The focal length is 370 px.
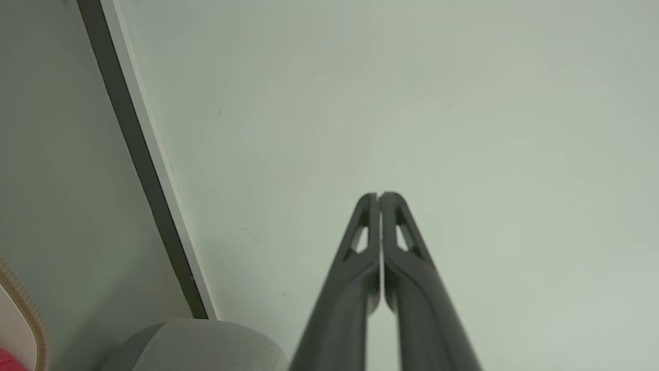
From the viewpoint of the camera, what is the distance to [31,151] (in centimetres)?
55.6

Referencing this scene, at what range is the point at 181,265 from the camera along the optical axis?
0.90 m

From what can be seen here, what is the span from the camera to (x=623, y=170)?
2.040 feet

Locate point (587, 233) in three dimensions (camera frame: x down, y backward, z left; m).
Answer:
(0.102, -0.708, -0.541)

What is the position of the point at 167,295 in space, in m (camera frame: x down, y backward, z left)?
(0.254, -0.897, 0.374)

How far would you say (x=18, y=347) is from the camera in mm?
411

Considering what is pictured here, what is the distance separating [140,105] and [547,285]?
93.0 centimetres

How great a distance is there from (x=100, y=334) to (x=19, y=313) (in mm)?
337

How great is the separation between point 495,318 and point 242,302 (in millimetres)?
639

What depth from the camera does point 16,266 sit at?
21.20 inches

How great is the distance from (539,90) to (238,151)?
55.5 cm

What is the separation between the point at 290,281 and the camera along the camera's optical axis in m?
0.90

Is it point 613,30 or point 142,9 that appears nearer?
point 613,30

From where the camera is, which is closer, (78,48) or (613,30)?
(613,30)

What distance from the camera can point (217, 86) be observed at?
2.155 ft

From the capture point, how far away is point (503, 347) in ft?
3.06

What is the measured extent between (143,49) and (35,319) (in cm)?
43.6

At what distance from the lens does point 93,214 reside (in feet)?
2.22

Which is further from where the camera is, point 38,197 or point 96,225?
point 96,225

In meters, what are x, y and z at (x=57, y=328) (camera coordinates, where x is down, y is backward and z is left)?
(0.222, -0.605, 0.421)

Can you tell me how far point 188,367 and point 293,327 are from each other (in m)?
0.39
